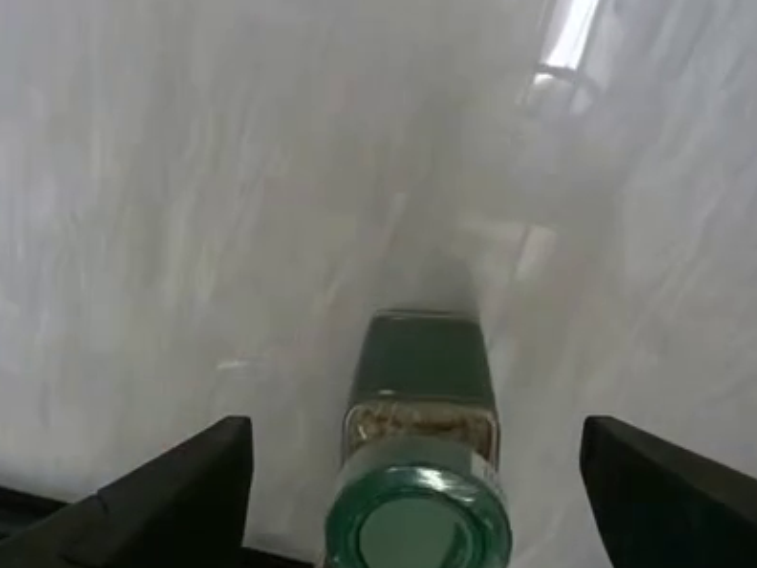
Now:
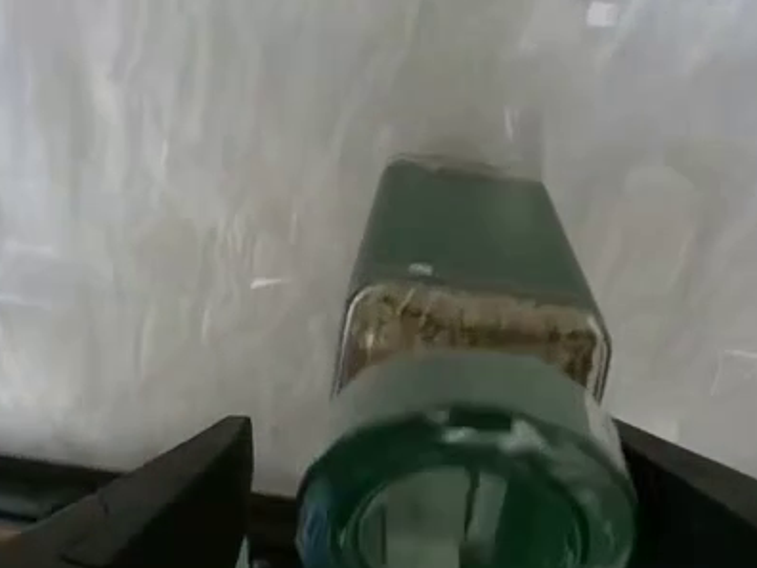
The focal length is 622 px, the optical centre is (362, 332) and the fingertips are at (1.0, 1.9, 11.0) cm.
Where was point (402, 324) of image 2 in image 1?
[377, 425]
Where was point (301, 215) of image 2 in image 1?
[300, 333]
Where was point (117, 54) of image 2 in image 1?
[190, 214]
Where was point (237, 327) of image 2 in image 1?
[243, 410]
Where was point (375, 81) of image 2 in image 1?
[367, 257]
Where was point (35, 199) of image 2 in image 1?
[108, 305]
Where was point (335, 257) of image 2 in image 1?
[323, 366]
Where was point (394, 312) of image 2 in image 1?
[372, 418]
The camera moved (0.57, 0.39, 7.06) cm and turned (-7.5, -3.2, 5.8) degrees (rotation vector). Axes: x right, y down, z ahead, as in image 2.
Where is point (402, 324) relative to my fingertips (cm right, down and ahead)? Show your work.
Match in image 1: (377, 425)
Lens distortion: small, but the point shifts too little to triangulate reliably
Estimated depth ≈ 9.8 cm
Right of the camera = (x - centre x) · depth / focal length = (402 - 362) · 9.8 / 622 = 0.6 cm
Down from the camera = (y - centre y) · depth / focal length = (324 - 332) · 9.8 / 622 = -0.1 cm
From the fingertips = (right, down, depth) - fingertips = (0.6, -0.1, 9.8) - (1.0, 1.9, 11.0) = (-0.4, -2.0, -1.2) cm
Between the fingers? no
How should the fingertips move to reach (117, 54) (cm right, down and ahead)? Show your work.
Match in image 1: (190, 214)
Lens distortion: small
Without the rotation = (190, 214) rotated by (7.5, 3.2, -5.8) degrees = (207, 146)
Parallax in y = 146 - 54 = 92 px
Pixels from centre = 146 - 332 = -186 px
Depth = (focal length · move down - pixels from centre · move ahead) / parallax = (622 · 0.39 - (-186) · 7.06) / 92 = (242.58 - (-1313.16)) / 92 = 1555.74 / 92 = 16.9 cm
Right of the camera = (x - centre x) · depth / focal length = (117 - 362) · 16.9 / 622 = -6.7 cm
Down from the camera = (y - centre y) · depth / focal length = (54 - 332) · 16.9 / 622 = -7.6 cm
From the fingertips = (right, down, depth) - fingertips = (-6.7, -7.6, 16.9) - (1.0, 1.9, 11.0) = (-7.7, -9.5, 5.9) cm
Between the fingers? no
